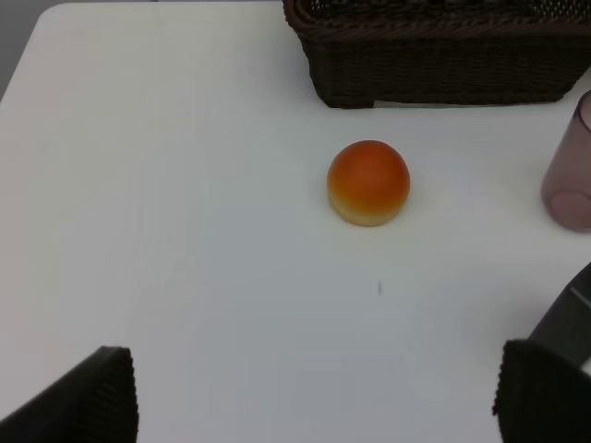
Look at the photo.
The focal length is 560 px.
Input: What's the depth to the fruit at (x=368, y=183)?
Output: Looks like 424 mm.
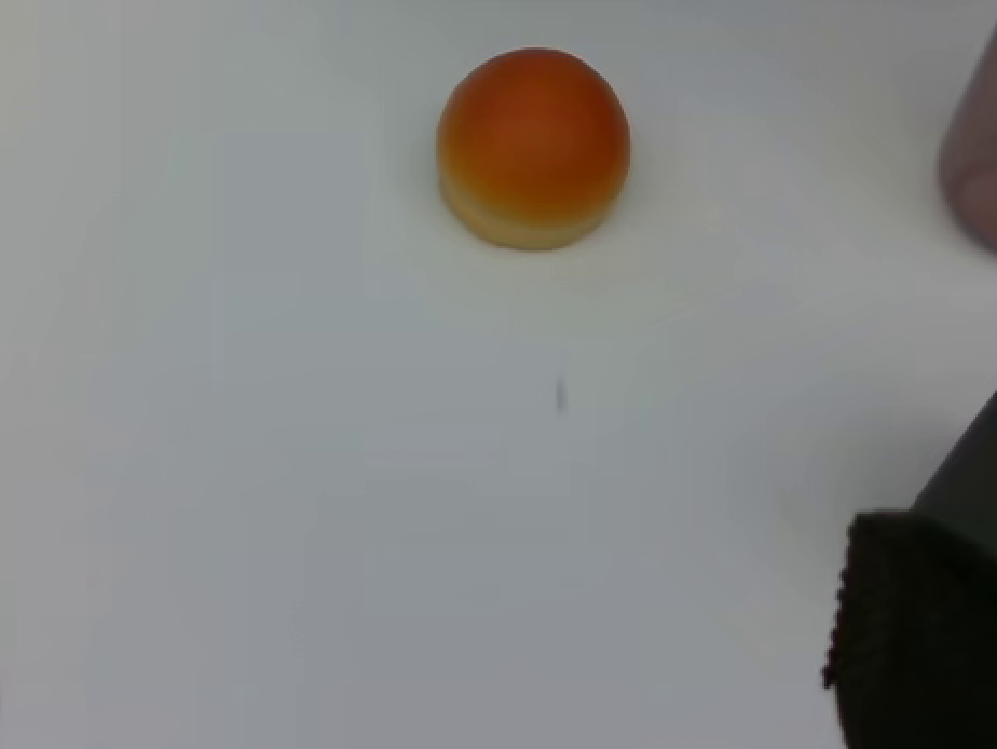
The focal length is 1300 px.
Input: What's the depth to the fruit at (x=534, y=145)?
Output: Looks like 423 mm.
